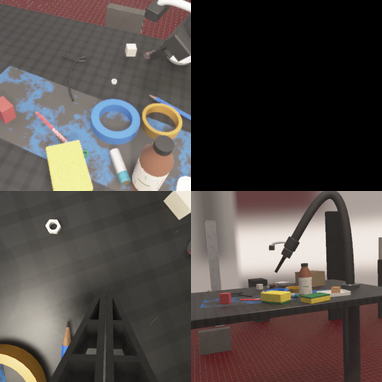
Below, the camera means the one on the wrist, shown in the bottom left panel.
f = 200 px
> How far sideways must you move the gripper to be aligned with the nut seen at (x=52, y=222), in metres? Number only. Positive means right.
-0.057
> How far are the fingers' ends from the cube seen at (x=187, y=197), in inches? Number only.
5.7
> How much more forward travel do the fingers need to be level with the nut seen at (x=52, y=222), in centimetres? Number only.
11.1
